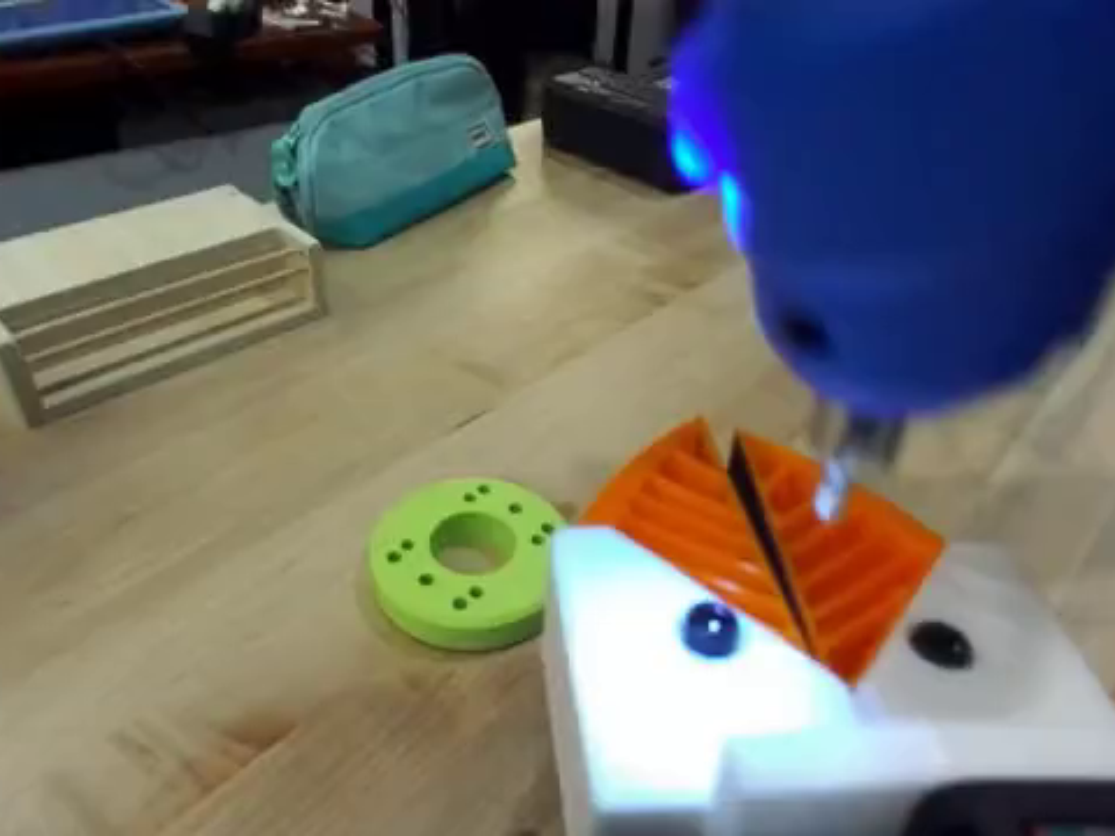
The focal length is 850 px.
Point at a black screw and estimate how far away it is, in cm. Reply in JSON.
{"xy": [714, 623], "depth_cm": 12.5}
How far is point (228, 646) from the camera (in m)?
0.34
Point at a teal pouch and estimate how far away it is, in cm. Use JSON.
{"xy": [393, 147], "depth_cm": 62.8}
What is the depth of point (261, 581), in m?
0.37
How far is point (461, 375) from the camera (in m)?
0.50
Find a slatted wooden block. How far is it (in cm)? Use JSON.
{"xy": [101, 303], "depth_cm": 46.8}
